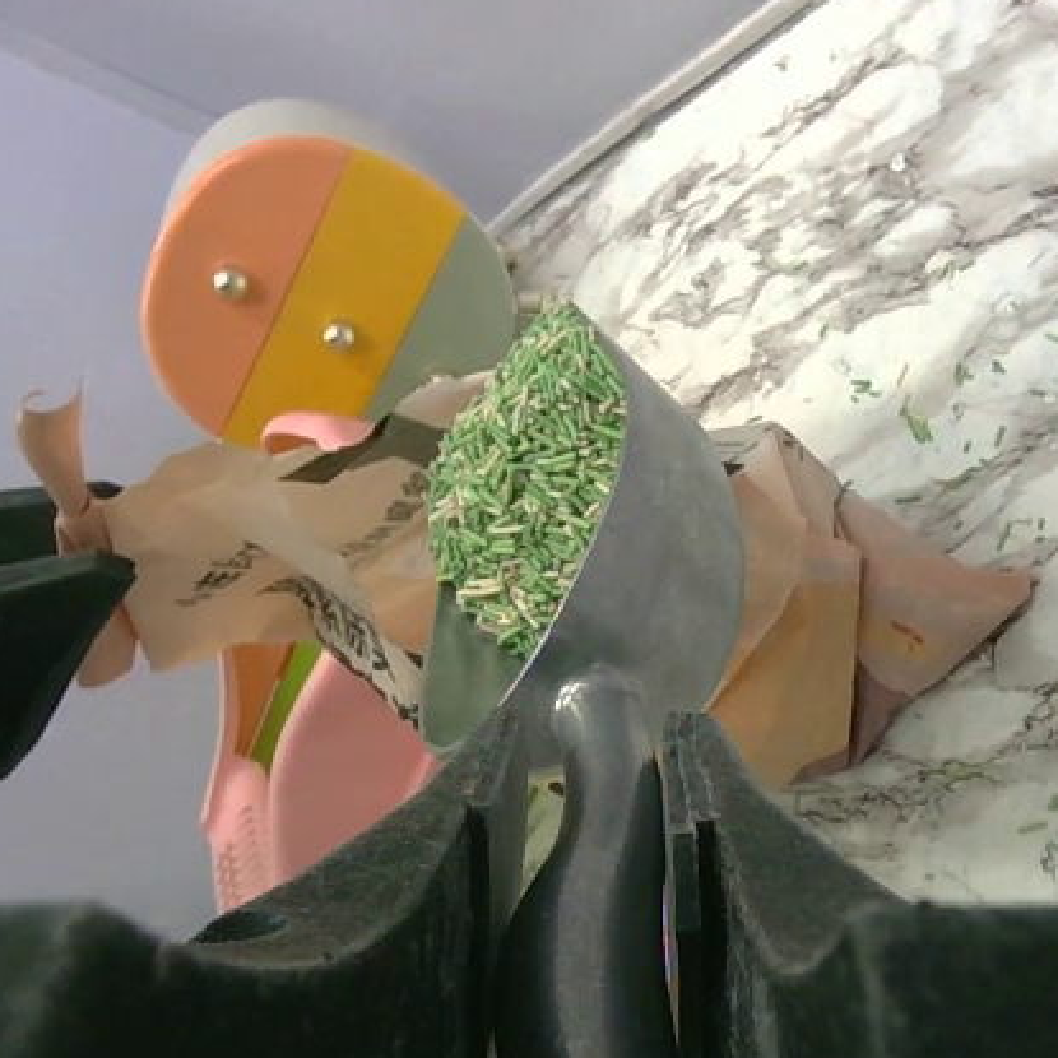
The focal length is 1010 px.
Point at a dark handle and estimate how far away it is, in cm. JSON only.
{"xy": [585, 1018], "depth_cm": 9.6}
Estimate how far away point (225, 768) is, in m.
0.71
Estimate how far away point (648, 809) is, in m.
0.13
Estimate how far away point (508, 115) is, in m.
0.79
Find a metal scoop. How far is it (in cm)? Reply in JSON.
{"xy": [636, 643], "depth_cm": 16.6}
